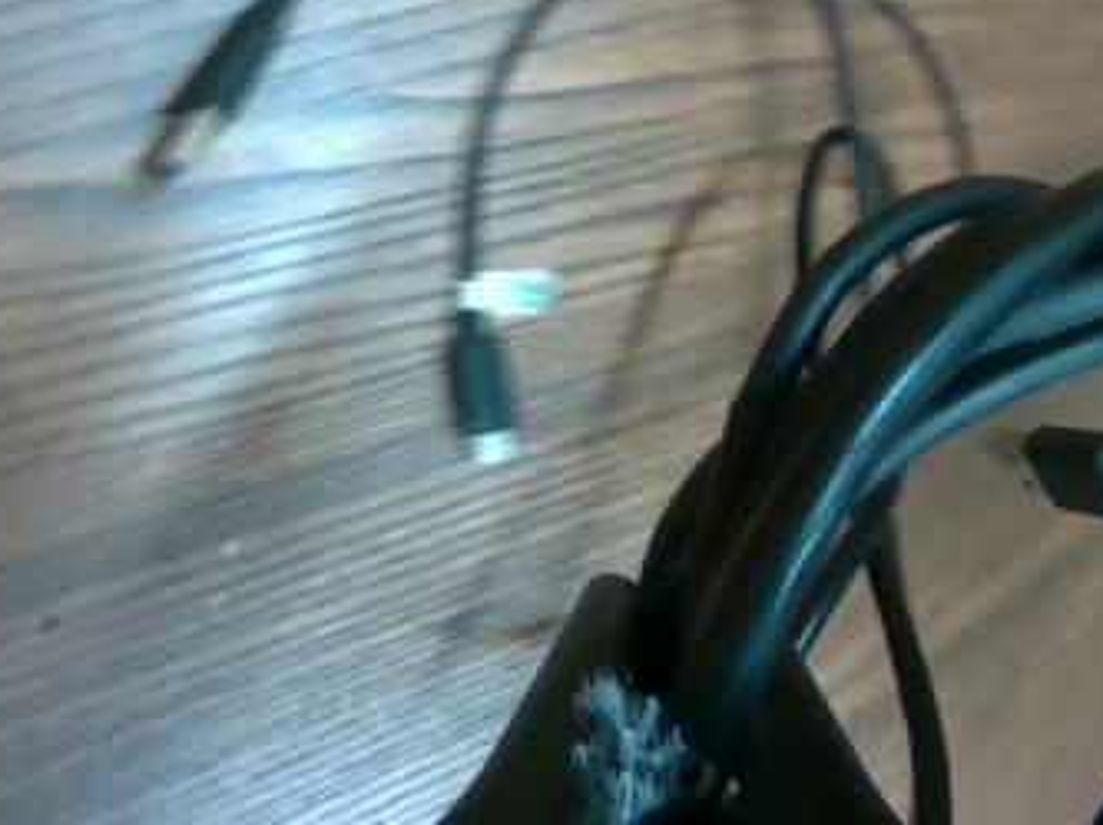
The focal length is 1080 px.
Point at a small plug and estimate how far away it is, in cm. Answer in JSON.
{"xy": [478, 382], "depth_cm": 24.1}
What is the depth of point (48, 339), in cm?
20.3
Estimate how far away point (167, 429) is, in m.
0.21
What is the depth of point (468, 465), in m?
0.24
